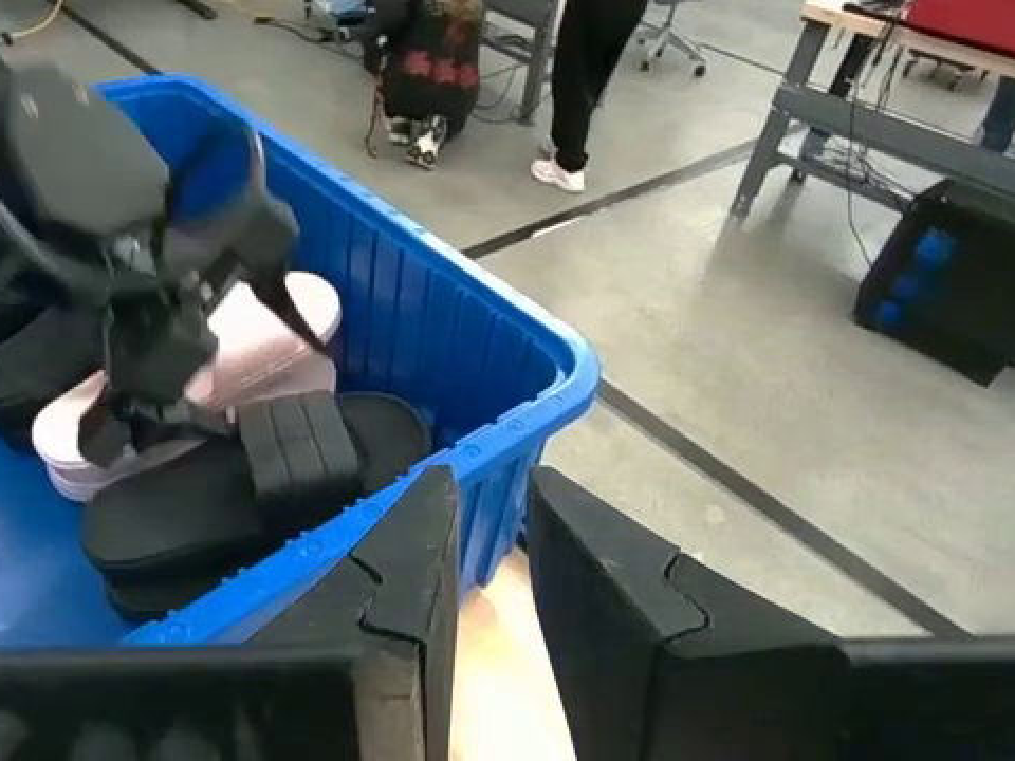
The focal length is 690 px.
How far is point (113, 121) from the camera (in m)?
0.31
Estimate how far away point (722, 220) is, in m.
2.95
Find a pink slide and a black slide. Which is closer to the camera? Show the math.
Pink slide: at (267, 366), depth ~ 53.9 cm
Black slide: at (182, 525), depth ~ 43.0 cm
Comparison: 43.0 < 53.9
Answer: black slide
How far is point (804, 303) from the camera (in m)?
2.53
